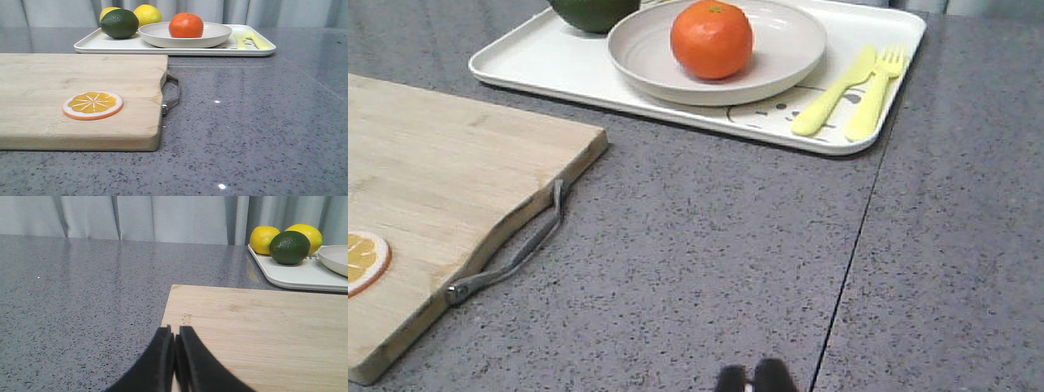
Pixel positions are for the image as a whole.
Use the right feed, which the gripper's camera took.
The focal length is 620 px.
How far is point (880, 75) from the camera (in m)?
0.547
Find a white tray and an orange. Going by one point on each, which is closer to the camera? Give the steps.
White tray: pixel (537, 63), depth ≈ 58.8 cm
Orange: pixel (711, 38), depth ≈ 51.7 cm
Compare the depths: 51.7 < 58.8
Closer to the camera: orange
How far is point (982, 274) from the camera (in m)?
0.377
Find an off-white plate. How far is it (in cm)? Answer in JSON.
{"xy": [785, 59], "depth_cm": 59.0}
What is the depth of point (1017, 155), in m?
0.471
